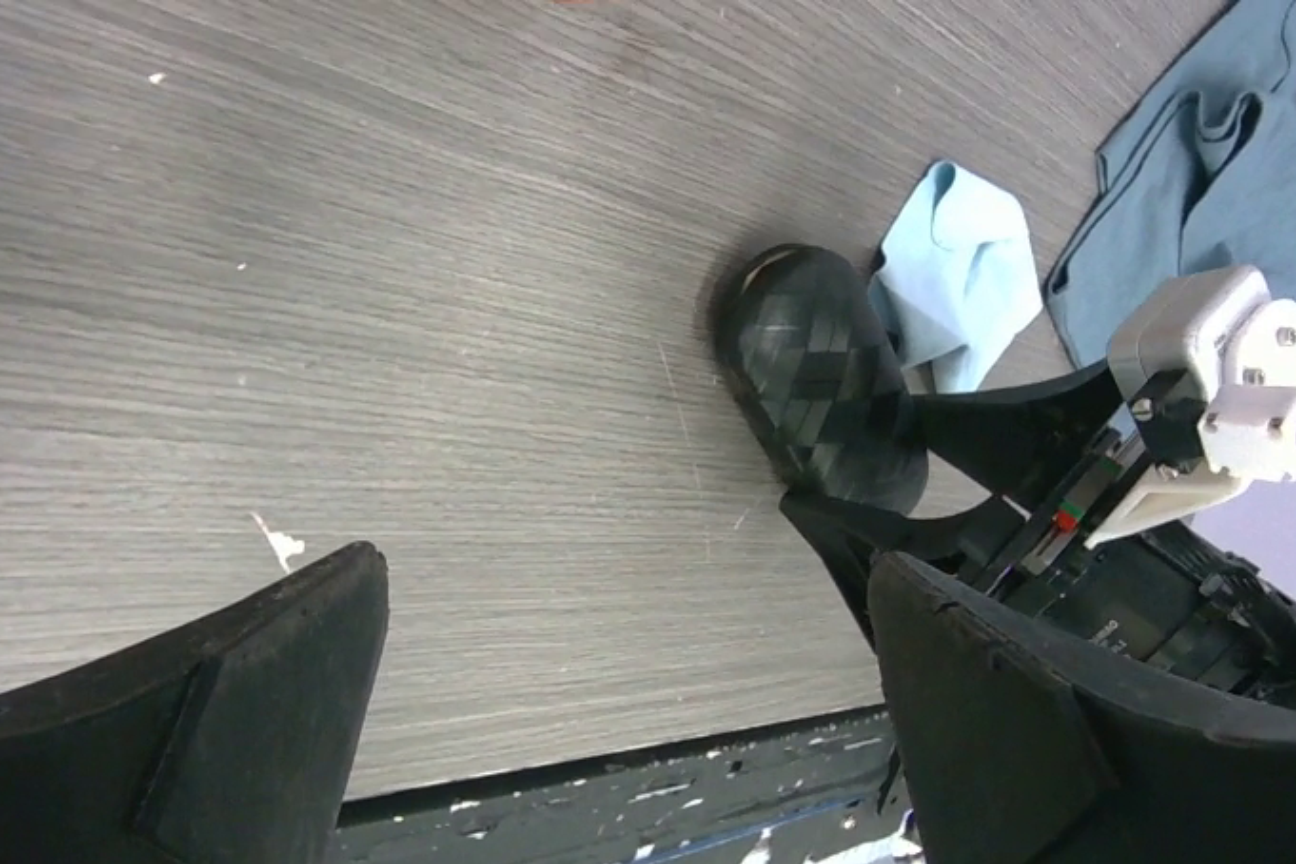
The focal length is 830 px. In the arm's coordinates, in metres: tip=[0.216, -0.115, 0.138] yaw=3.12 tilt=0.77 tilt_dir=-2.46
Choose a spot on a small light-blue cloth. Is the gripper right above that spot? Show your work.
Small light-blue cloth: at (956, 295)
Where the gripper would land: (373, 384)
Gap right in the picture ≈ 0.268 m
Gap up in the picture ≈ -0.004 m
Picture right, in the arm's axes = (cos(yaw), sin(yaw)) = (cos(3.12), sin(3.12)) = (-1.000, 0.022)
Picture up, in the arm's axes = (-sin(yaw), cos(yaw)) = (-0.022, -1.000)
Move = gap right × picture right + gap up × picture up = 0.268 × (-1.000, 0.022) + (-0.004) × (-0.022, -1.000) = (-0.268, 0.010) m
New position = tip + move = (0.216, -0.115) + (-0.268, 0.010) = (-0.052, -0.105) m
Distance to move = √((-0.268)² + 0.010²) = 0.268 m
Lined up (within 0.02 m)? 0.268 ≥ 0.02, so no
